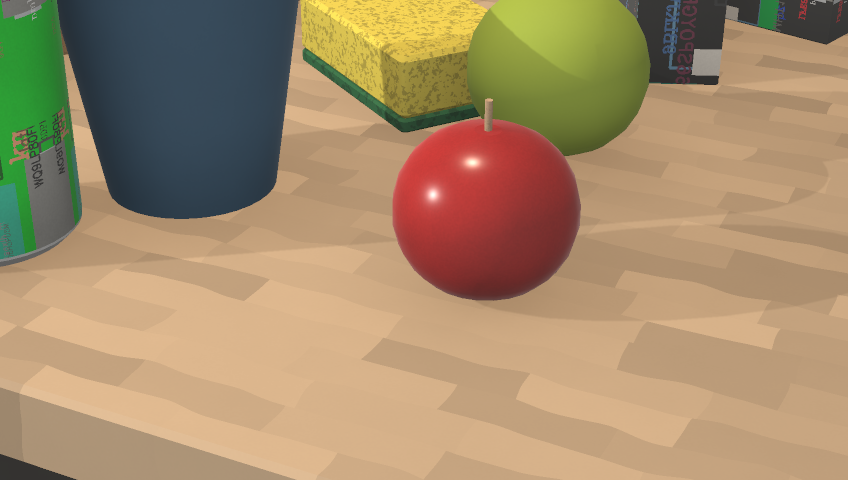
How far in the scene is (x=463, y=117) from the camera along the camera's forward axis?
1.950 feet

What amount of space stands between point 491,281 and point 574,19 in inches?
5.24

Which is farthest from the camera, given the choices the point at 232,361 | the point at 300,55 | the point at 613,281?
the point at 300,55

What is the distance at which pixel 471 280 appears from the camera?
440 mm

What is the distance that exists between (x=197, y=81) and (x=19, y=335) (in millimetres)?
105

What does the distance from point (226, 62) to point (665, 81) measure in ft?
0.758

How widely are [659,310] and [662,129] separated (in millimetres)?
148

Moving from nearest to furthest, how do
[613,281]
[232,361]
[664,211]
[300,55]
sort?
[232,361]
[613,281]
[664,211]
[300,55]

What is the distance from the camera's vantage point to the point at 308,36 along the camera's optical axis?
2.112 feet

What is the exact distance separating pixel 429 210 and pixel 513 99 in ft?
0.362

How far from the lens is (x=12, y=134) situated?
1.512 ft

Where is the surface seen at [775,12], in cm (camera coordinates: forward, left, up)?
(69.0, -17.2, 11.1)

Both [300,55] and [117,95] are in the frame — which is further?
[300,55]

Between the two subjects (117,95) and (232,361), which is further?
(117,95)

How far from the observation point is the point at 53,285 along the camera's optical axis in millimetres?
472

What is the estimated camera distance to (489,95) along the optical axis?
53.9 cm

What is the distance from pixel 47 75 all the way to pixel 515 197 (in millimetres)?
162

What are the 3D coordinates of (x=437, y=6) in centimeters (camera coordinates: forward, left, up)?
(62.4, -0.6, 10.3)

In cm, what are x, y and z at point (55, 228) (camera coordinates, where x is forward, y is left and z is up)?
(48.7, 12.7, 0.4)

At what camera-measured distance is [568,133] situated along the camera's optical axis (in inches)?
21.03

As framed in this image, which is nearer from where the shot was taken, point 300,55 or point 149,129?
point 149,129

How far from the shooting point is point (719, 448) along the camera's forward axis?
39.3 centimetres

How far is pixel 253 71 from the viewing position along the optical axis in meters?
0.492
